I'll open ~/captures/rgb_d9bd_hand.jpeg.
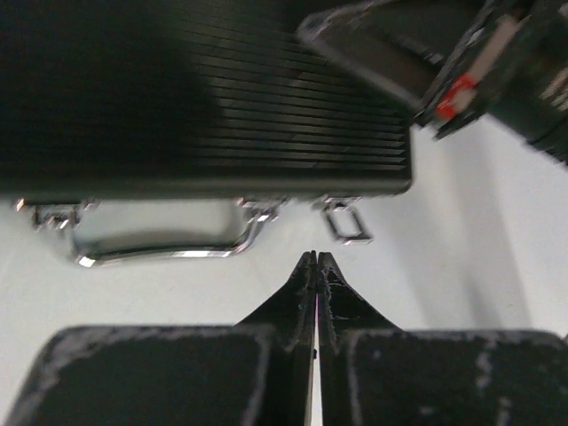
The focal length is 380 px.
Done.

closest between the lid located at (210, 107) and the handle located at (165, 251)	The lid.
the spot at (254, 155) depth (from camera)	198 mm.
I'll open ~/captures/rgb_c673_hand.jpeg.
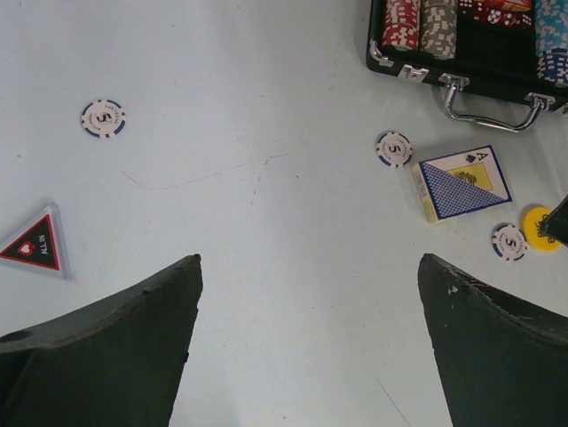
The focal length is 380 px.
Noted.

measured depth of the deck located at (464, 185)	384 mm.
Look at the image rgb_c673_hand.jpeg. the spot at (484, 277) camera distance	386 mm.
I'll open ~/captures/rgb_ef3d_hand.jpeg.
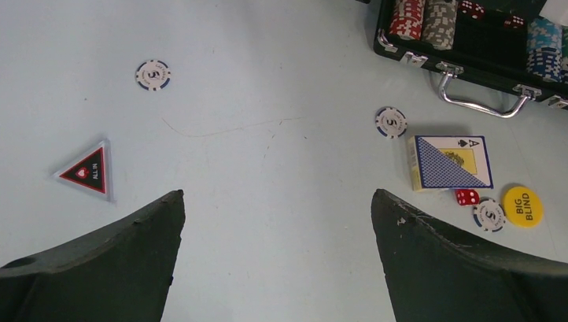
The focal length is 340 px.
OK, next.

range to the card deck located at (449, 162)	399 mm.
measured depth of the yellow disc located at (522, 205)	414 mm.
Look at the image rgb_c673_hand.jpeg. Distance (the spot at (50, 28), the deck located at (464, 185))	455 mm.
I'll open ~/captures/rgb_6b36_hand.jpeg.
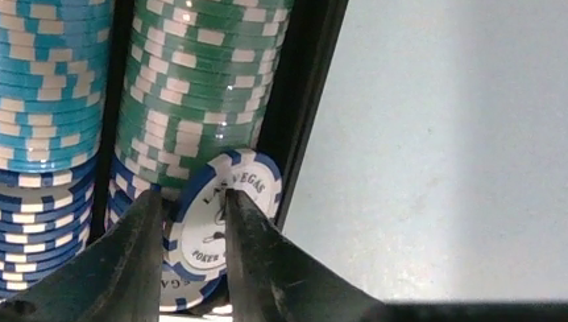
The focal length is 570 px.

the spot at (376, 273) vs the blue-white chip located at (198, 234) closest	The blue-white chip located at (198, 234).
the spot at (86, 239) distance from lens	168 mm.
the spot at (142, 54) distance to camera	135 mm.
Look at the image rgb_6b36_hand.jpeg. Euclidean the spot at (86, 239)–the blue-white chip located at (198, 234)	39 mm.
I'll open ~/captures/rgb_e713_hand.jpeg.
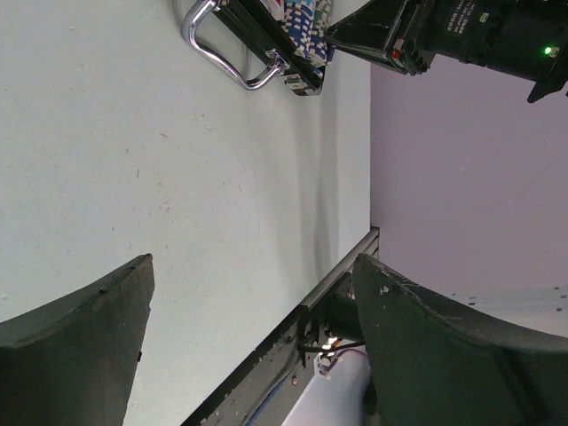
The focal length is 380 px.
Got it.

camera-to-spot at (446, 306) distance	94 mm.
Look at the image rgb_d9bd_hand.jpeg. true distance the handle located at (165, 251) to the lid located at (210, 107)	93 mm.
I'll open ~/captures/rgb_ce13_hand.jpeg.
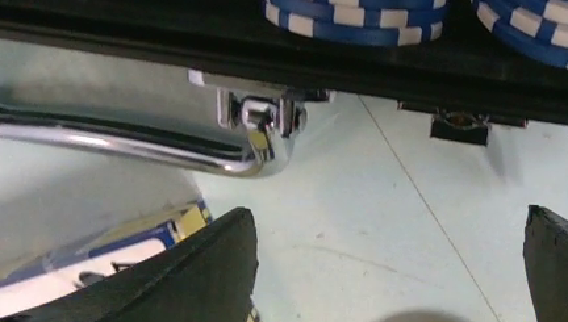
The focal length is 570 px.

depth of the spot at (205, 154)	169 mm.
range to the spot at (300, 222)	173 mm.
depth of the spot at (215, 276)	119 mm.
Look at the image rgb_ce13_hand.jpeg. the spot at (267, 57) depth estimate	120 mm.
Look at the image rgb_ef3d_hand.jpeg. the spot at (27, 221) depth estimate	350 mm.
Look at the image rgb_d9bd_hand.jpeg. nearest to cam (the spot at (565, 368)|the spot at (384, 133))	The spot at (565, 368).
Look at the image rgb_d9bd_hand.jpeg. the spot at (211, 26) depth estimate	191 mm.
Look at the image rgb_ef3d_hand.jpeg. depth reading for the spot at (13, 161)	363 mm.
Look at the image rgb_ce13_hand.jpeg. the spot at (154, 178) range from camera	183 mm.
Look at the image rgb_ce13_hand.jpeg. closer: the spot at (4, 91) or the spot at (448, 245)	The spot at (448, 245).
